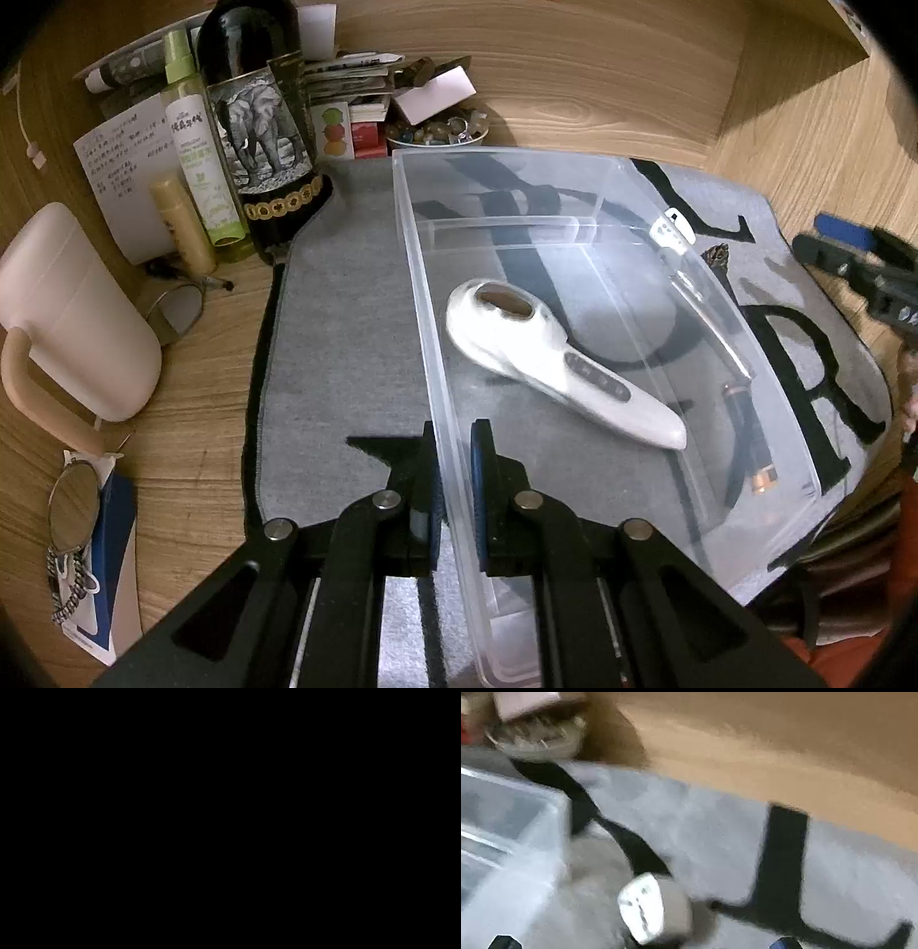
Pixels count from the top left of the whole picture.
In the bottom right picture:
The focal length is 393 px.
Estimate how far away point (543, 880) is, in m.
0.273
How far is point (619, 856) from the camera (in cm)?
31.8
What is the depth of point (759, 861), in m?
0.324
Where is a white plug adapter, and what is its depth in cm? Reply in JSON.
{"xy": [650, 909], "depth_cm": 24.3}
